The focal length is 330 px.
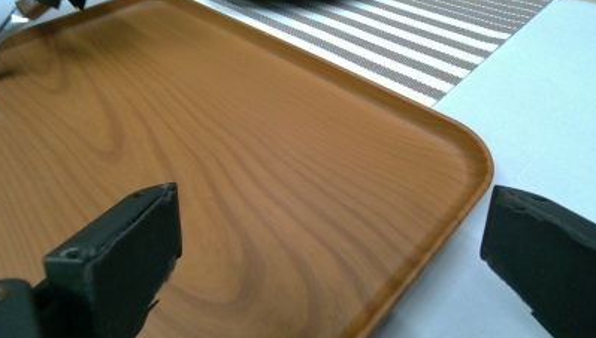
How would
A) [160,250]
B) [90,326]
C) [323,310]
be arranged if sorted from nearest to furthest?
[90,326] < [160,250] < [323,310]

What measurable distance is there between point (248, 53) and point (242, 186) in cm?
13.7

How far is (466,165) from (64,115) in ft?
0.848

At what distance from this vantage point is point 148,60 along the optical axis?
265 millimetres

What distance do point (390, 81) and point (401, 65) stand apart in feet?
0.076

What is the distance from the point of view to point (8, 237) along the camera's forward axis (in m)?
0.160

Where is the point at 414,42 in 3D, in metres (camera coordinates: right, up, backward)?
(0.095, 0.103, -0.264)

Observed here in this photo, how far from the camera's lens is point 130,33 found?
0.300 metres

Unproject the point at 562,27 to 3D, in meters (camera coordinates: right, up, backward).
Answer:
(0.217, 0.116, -0.264)

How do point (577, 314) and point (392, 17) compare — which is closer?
point (577, 314)

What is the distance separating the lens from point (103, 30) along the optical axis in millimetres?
309

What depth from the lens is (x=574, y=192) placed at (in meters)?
0.160

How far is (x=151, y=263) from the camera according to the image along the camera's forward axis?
72 millimetres

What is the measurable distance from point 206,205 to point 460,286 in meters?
0.121

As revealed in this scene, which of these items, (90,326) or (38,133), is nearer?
(90,326)

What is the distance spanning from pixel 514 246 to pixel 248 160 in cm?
13.5

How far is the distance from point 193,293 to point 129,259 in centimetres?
7.9

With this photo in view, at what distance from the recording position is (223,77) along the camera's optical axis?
24.1cm

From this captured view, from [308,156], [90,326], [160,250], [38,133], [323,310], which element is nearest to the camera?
[90,326]

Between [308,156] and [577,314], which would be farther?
[308,156]

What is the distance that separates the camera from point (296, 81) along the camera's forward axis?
23.0 centimetres

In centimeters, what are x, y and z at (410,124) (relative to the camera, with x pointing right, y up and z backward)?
(6.7, 2.6, -19.2)

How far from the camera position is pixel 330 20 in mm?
299
